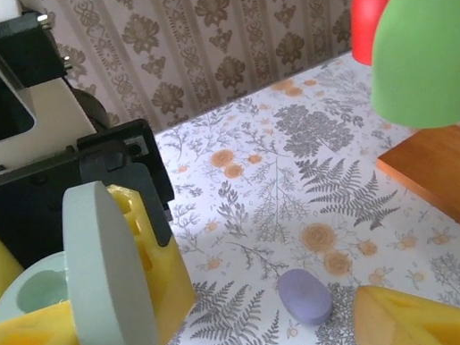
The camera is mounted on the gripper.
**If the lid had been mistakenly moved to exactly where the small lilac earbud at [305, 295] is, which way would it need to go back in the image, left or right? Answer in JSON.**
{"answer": "left"}

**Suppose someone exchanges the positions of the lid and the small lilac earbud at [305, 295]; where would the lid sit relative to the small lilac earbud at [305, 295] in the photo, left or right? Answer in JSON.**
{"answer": "right"}

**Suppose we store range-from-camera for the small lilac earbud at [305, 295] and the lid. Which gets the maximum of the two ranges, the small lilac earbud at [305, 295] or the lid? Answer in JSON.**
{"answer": "the small lilac earbud"}

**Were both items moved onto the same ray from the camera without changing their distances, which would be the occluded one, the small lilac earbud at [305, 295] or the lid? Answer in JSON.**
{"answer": "the small lilac earbud"}

